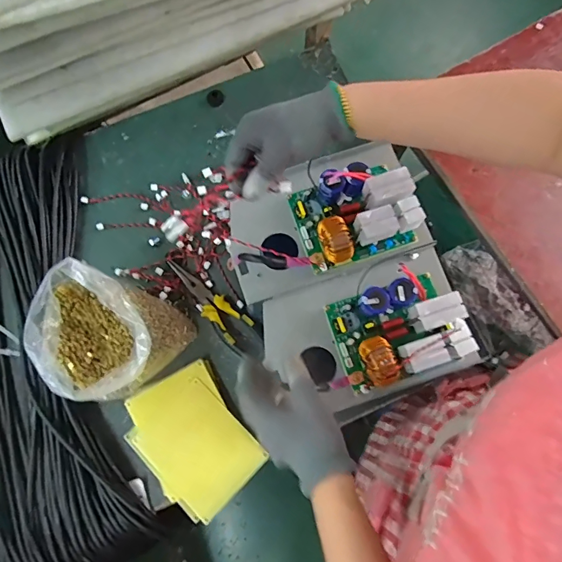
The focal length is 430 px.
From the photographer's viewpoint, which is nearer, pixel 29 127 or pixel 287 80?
pixel 29 127

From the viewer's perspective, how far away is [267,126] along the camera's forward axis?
16.10 inches

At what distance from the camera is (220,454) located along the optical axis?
1.982ft

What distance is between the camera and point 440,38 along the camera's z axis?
178.3cm

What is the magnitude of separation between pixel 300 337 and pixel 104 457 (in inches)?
12.63

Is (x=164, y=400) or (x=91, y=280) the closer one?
(x=91, y=280)

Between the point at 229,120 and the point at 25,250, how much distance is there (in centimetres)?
39.6

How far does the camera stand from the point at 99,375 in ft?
1.812

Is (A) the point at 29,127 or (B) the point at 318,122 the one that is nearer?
(B) the point at 318,122

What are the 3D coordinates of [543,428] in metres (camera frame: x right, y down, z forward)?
(0.141, 0.079, 0.229)

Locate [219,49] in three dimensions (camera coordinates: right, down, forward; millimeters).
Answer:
(-101, -377, 694)

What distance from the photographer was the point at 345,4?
2.394 feet

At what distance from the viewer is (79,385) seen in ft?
1.758

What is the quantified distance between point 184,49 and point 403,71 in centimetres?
147.2

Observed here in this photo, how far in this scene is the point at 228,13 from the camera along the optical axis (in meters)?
0.676

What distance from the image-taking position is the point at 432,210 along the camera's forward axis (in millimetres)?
1091

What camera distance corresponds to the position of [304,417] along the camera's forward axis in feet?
1.315

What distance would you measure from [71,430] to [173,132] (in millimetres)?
490

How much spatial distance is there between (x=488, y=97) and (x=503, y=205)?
31.3cm

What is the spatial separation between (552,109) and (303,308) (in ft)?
1.144

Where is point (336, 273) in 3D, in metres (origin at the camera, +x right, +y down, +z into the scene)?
(0.076, -0.010, 0.580)

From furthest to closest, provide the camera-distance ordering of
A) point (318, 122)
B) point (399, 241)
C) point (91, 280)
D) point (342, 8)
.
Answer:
point (342, 8), point (399, 241), point (91, 280), point (318, 122)

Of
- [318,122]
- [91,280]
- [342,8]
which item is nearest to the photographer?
[318,122]
